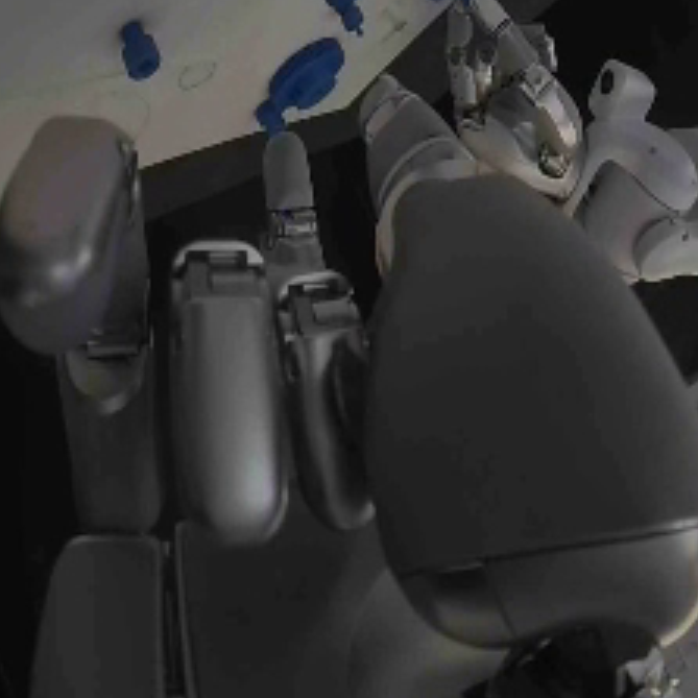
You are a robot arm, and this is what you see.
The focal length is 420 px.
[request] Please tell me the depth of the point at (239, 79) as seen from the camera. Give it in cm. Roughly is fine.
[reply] about 23cm
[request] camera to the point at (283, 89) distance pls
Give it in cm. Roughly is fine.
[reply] about 26cm
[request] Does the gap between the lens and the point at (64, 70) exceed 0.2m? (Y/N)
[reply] N
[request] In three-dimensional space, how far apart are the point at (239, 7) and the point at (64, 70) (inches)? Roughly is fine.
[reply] about 3in
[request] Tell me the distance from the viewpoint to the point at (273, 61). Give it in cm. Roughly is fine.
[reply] about 23cm
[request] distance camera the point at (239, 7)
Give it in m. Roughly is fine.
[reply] about 0.15m
